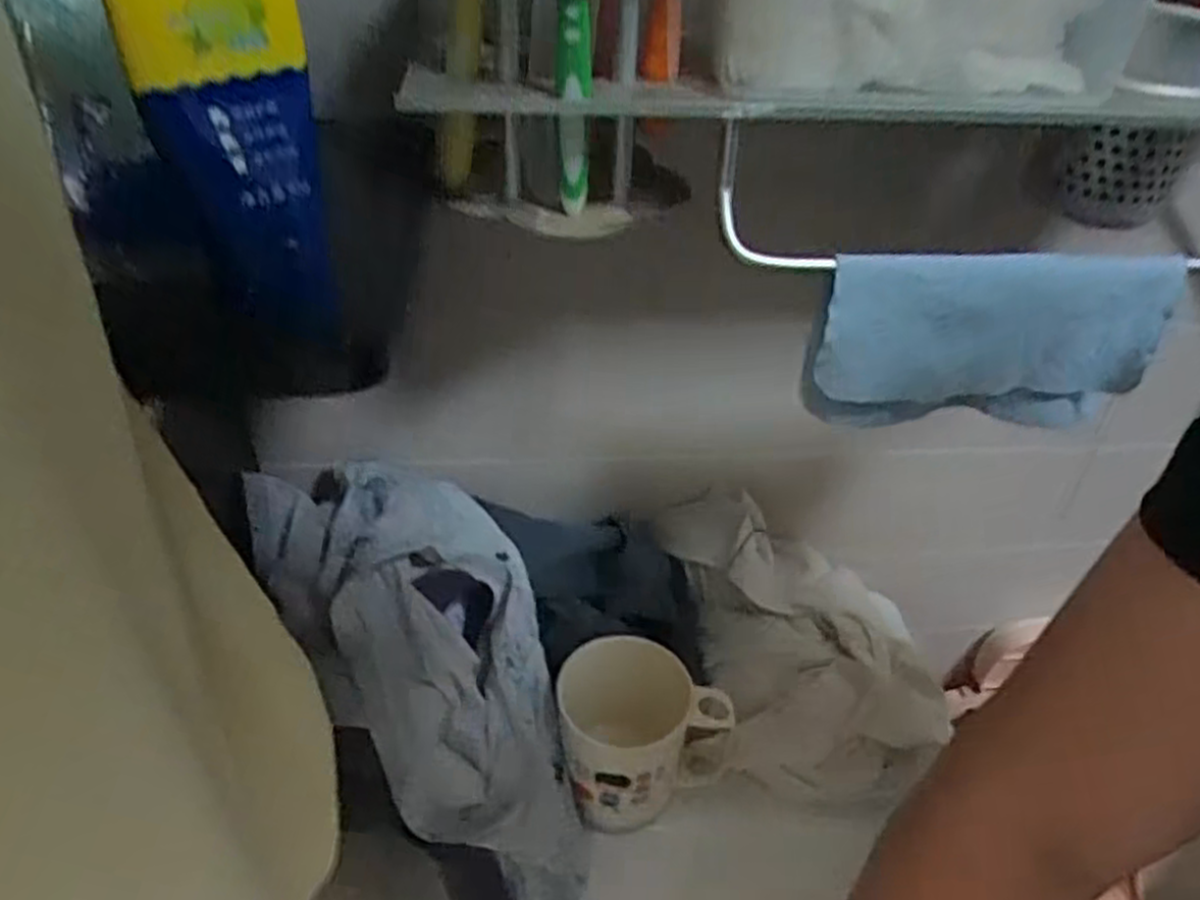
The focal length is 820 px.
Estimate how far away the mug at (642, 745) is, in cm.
51.9
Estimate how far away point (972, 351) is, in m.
0.37
